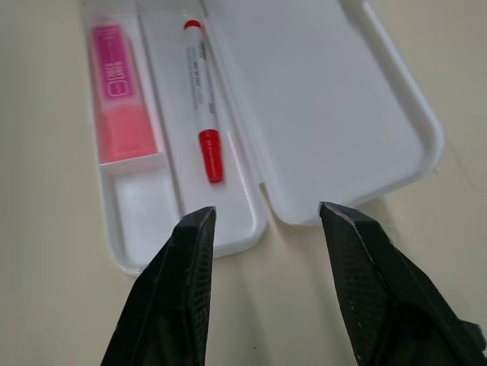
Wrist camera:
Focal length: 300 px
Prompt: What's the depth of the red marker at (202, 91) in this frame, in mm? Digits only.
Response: 201

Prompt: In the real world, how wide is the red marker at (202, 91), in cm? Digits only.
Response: 1.4

